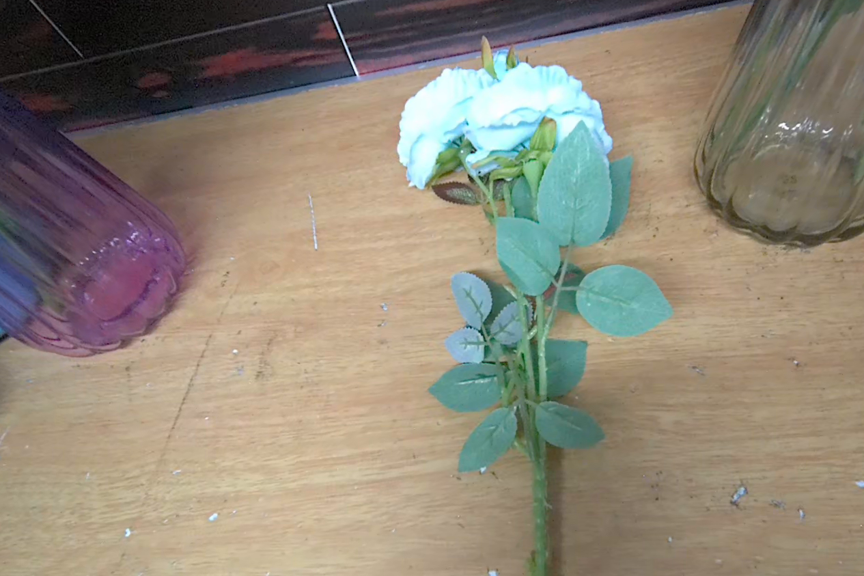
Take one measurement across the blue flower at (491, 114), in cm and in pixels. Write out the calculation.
Actual span ≈ 10.9 cm
Edge pixels: (399, 132), (590, 96)
Span in the image = √((590 − 399)² + (132 − 96)²) = 194 px
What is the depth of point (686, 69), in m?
0.32
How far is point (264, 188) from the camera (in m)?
0.34
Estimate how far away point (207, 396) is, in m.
0.26
